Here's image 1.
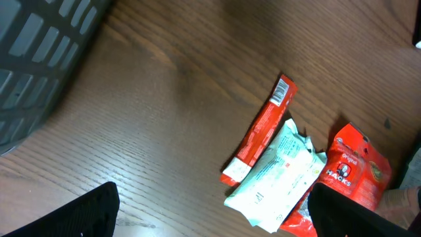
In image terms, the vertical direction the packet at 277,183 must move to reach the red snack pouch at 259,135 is up.
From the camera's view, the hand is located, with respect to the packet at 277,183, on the left.
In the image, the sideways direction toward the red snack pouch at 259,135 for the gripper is right.
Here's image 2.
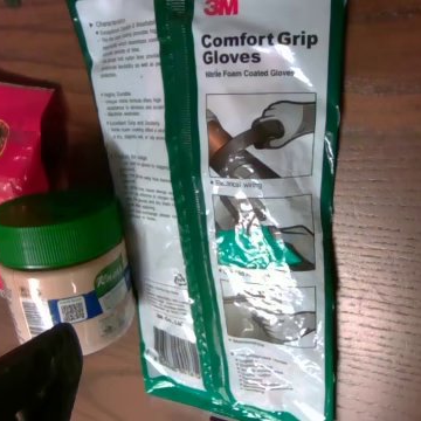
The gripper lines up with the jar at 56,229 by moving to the left.
